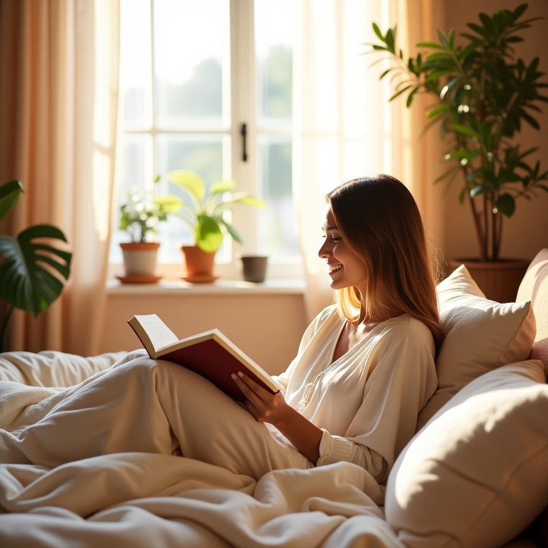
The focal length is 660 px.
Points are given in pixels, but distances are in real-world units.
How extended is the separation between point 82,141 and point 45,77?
0.32 metres

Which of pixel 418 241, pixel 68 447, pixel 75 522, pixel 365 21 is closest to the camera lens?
pixel 75 522

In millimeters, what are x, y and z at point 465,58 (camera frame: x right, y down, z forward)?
(744, -837, 2582)

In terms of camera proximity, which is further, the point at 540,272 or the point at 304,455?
the point at 540,272

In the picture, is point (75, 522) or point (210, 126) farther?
point (210, 126)

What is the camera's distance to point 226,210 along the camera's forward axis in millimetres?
3352

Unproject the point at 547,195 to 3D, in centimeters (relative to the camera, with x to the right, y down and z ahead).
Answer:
(127, -36, 309)

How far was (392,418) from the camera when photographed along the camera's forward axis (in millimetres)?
1411

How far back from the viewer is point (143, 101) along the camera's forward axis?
3301 millimetres

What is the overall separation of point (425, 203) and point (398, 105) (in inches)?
17.8

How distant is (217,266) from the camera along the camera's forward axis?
3369 millimetres

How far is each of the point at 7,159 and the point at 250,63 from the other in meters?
1.23

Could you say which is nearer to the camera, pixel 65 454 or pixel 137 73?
pixel 65 454

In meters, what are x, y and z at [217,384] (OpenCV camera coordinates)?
(-0.12, 0.24, 1.44)

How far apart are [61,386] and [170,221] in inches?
59.2

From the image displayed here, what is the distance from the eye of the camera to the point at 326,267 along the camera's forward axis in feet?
9.75

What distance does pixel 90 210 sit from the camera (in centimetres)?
305

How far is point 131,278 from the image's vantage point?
3131 mm

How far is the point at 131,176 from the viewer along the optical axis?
3.37 m

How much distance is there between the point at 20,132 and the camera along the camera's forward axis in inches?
116

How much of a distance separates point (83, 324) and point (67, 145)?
819 mm

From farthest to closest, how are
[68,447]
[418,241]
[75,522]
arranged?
[418,241] > [68,447] > [75,522]

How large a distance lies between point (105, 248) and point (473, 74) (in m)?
1.75
